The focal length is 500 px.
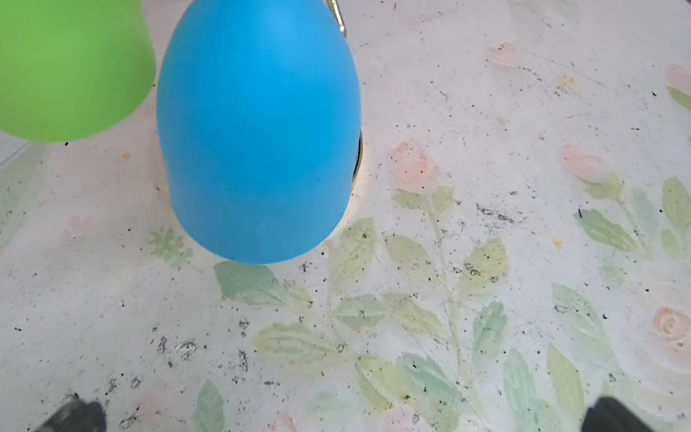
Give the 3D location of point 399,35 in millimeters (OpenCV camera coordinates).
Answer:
(54, -173, 491)

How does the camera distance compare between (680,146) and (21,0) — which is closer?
(21,0)

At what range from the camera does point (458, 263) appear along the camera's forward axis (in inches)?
15.25

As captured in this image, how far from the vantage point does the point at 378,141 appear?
0.428m

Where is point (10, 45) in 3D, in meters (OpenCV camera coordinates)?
(-0.128, -0.061, 0.184)

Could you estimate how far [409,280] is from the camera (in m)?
0.376

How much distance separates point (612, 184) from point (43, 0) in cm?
44.1

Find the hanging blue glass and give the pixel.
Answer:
(258, 119)

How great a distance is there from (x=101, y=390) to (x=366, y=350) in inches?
6.49

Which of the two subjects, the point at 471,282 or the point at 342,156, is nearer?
the point at 342,156

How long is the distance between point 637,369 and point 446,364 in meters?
0.141

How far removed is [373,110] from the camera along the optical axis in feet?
1.455

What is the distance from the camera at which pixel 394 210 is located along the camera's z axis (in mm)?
401

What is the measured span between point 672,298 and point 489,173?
0.536 feet

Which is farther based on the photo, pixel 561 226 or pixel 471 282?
pixel 561 226

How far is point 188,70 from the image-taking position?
0.506 ft

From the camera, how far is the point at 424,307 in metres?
0.369

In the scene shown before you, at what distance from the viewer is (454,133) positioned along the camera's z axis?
44.4 cm
